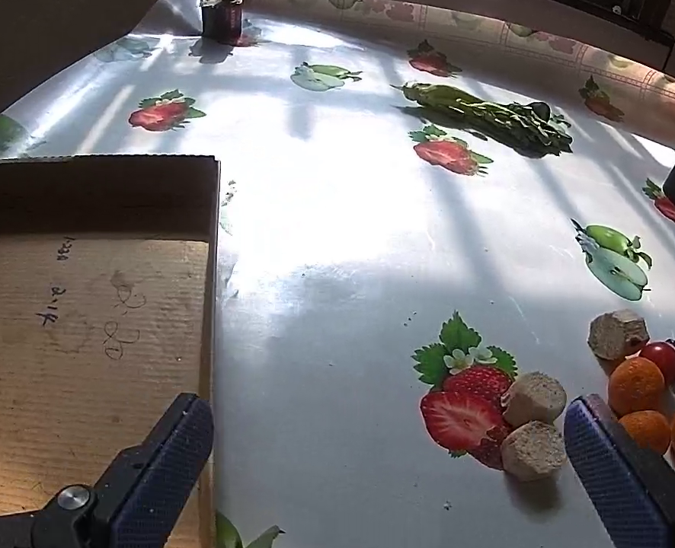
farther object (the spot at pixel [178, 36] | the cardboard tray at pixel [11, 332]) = spot at pixel [178, 36]
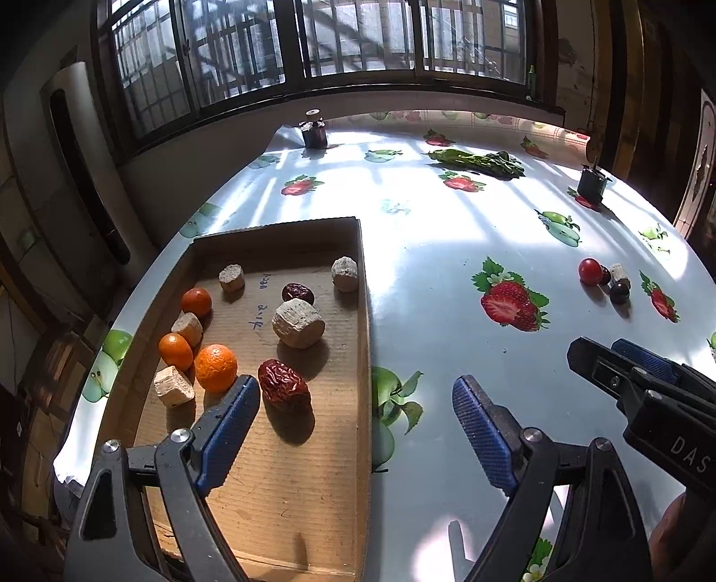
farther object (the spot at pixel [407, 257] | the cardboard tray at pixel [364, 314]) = spot at pixel [407, 257]
